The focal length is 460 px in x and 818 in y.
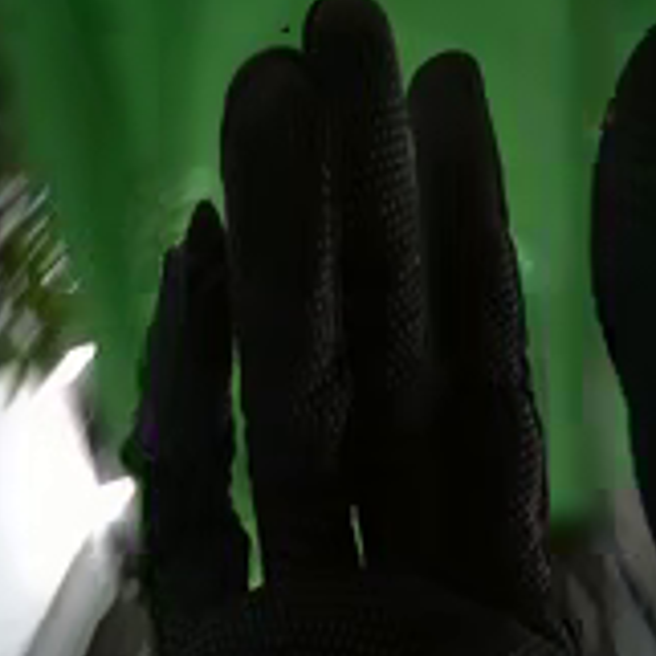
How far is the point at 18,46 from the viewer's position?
1139 mm

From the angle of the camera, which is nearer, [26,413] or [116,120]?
[116,120]

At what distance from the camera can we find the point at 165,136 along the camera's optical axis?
1195 mm

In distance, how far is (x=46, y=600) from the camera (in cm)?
280.6

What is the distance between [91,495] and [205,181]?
238.2 centimetres

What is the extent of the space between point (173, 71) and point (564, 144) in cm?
101.0

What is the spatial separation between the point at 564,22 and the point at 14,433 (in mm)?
2998

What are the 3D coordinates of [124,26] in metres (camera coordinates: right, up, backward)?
(-0.486, 0.407, -1.148)

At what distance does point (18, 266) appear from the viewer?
237.7 cm

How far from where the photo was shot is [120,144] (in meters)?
1.19

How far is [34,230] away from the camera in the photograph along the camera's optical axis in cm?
238.2

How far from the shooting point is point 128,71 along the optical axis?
1.17m

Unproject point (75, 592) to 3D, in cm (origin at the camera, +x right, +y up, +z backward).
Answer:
(-157.1, -93.2, -293.5)

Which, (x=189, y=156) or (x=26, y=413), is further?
(x=26, y=413)

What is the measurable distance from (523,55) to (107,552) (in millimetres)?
3051

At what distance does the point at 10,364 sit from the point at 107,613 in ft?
3.66

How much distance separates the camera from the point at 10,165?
236.4 centimetres

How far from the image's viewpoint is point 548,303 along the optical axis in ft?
4.18

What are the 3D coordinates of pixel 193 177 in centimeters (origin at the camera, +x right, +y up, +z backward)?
(-34.3, 21.7, -121.6)

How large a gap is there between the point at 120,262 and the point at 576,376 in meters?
1.30
